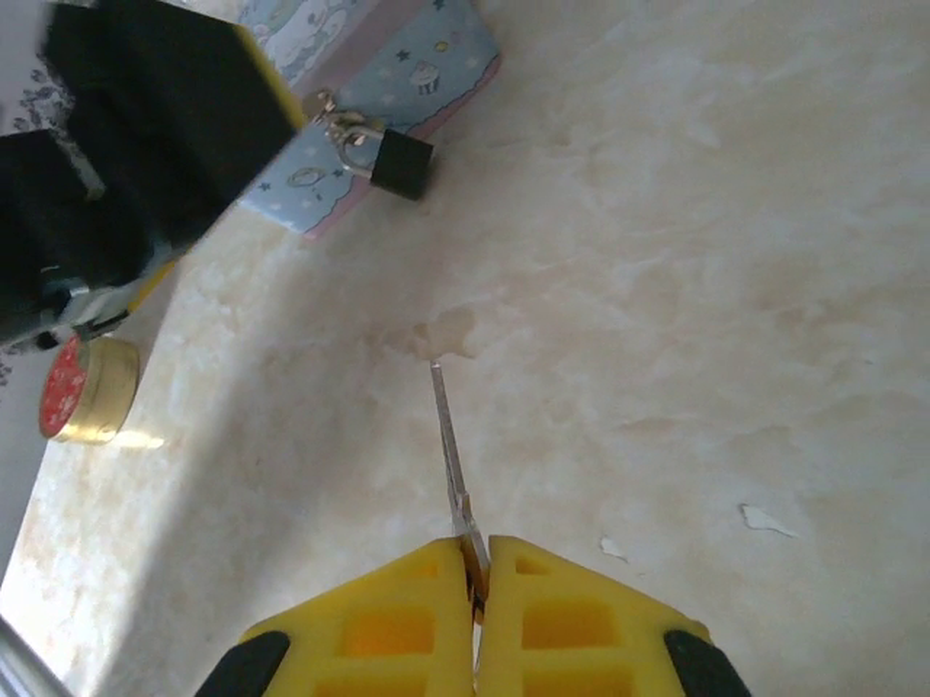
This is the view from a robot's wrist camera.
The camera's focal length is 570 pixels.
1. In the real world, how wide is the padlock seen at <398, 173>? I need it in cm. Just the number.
3.1
